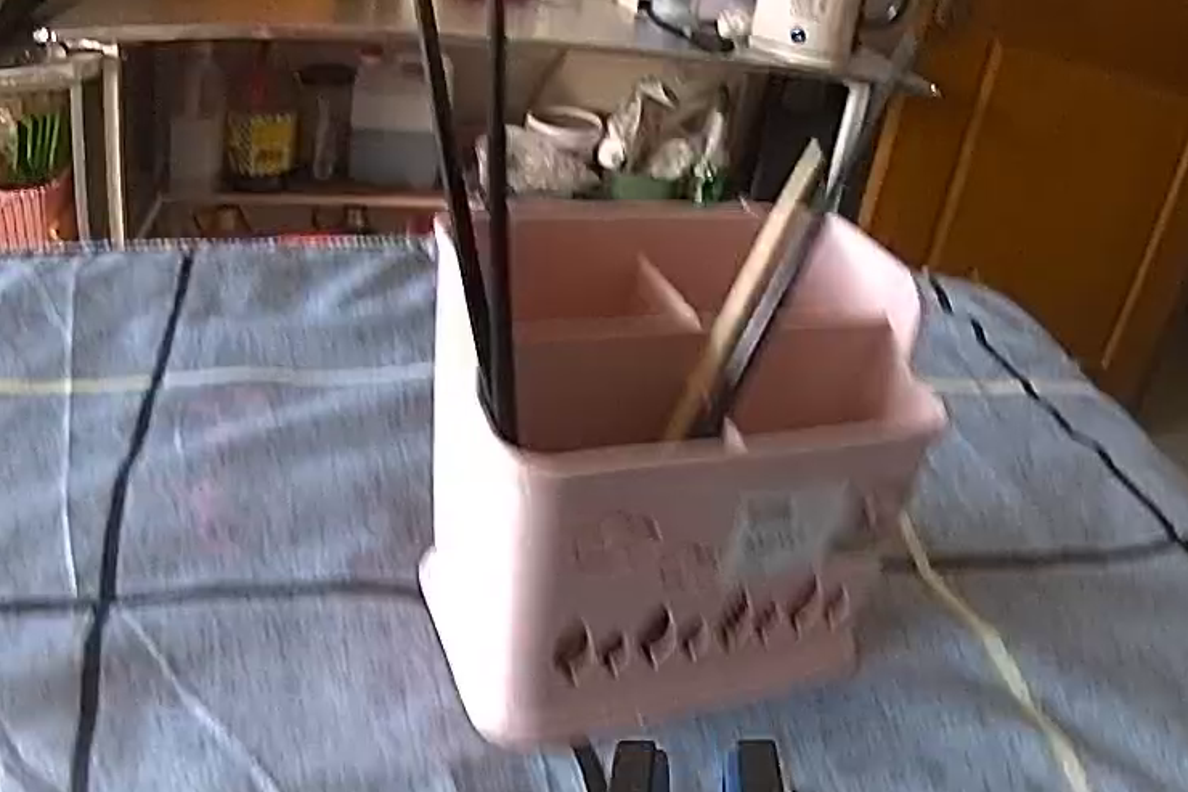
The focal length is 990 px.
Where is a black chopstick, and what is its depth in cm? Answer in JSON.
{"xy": [455, 198], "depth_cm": 22.7}
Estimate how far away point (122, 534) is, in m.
0.33
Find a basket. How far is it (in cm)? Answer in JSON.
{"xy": [615, 575], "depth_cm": 28.2}
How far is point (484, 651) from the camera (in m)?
0.31
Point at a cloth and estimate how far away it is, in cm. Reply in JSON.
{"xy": [44, 720], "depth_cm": 26.0}
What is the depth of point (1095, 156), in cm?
158.0
